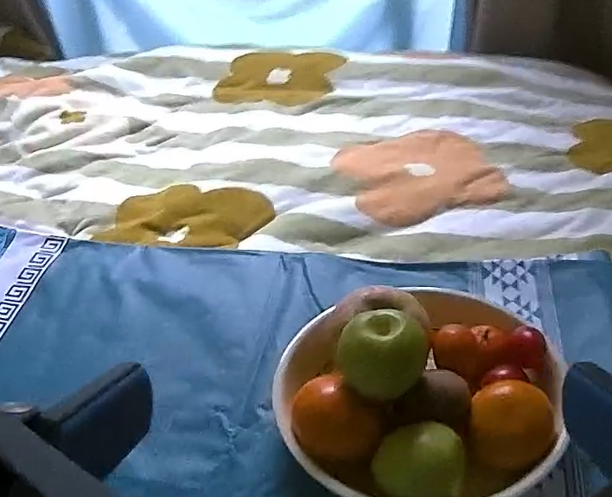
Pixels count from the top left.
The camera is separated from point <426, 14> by 170.6 cm.
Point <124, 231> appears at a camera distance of 99.2 cm.
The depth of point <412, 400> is 38.1 cm.
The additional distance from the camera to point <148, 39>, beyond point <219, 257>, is 121.6 cm.
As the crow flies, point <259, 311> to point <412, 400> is 19.4 cm.
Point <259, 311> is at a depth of 54.1 cm.
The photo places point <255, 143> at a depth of 115.9 cm.
